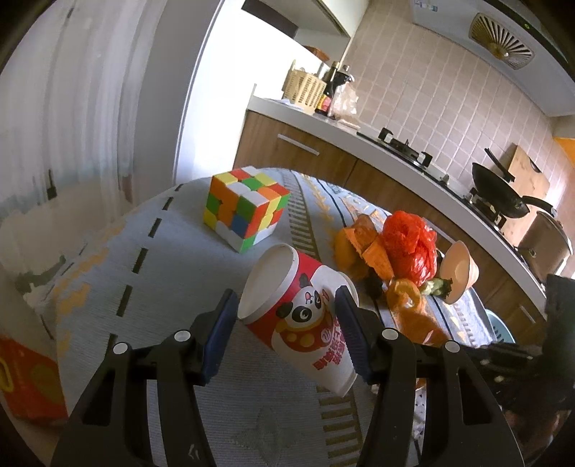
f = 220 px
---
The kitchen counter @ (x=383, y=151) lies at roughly 495 millimeters from the camera.
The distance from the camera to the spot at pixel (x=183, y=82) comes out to 412 millimeters.
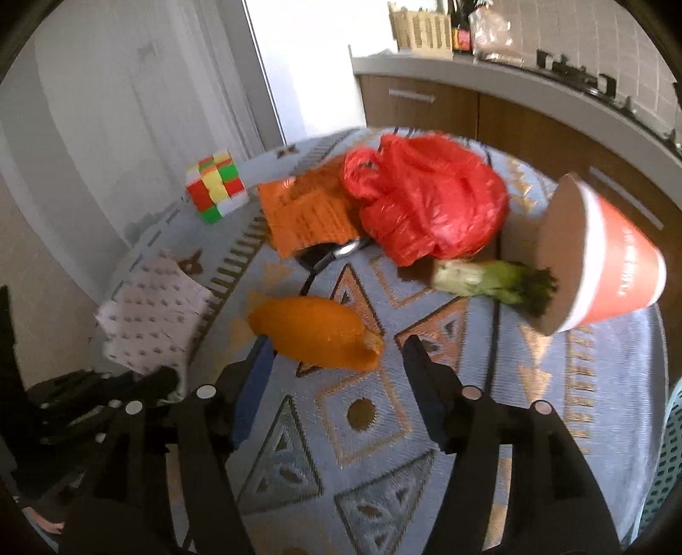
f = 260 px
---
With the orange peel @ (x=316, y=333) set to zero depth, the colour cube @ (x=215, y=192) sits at 101 millimeters.
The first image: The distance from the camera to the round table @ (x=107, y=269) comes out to 129 millimeters.
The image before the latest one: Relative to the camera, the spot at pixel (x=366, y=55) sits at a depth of 802 millimeters.
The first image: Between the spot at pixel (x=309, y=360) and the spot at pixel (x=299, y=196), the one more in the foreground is the spot at pixel (x=309, y=360).
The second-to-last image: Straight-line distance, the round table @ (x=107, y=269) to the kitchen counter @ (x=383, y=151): 585 millimeters.
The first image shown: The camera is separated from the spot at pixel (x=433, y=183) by 463 millimeters.
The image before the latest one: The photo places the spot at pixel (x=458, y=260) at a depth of 265 millimeters.
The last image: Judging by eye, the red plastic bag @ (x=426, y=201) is 137 millimeters from the camera.
